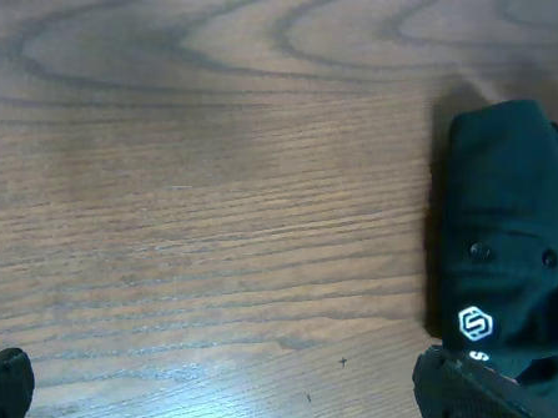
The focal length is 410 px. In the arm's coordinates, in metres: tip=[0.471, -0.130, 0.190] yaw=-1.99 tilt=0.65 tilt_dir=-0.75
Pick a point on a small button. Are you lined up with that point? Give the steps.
Small button: pixel (551, 256)
Spot straight below the gripper: (155, 315)
Error right in the image ≈ 0.269 m
Error up in the image ≈ 0.043 m
Image right, in the arm's axes = (cos(yaw), sin(yaw)) = (cos(-1.99), sin(-1.99)) = (-0.407, -0.913)
Image up, in the arm's axes = (-sin(yaw), cos(yaw)) = (0.913, -0.407)
Move = error right × image right + error up × image up = 0.269 × (-0.407, -0.913) + 0.043 × (0.913, -0.407) = (-0.070, -0.263) m
Target = tip + move = (0.471, -0.130) + (-0.070, -0.263) = (0.401, -0.393) m
Distance to move = √((-0.070)² + (-0.263)²) = 0.272 m
Lined up (within 0.02 m)? 0.272 ≥ 0.02, so no
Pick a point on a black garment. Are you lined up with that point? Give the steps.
Black garment: pixel (531, 220)
Spot straight below the gripper: (155, 315)
Error right in the image ≈ 0.256 m
Error up in the image ≈ 0.069 m
Image right, in the arm's axes = (cos(yaw), sin(yaw)) = (cos(-1.99), sin(-1.99)) = (-0.407, -0.913)
Image up, in the arm's axes = (-sin(yaw), cos(yaw)) = (0.913, -0.407)
Move = error right × image right + error up × image up = 0.256 × (-0.407, -0.913) + 0.069 × (0.913, -0.407) = (-0.041, -0.262) m
Target = tip + move = (0.471, -0.130) + (-0.041, -0.262) = (0.430, -0.392) m
Distance to move = √((-0.041)² + (-0.262)²) = 0.265 m
Lined up (within 0.02 m)? 0.265 ≥ 0.02, so no
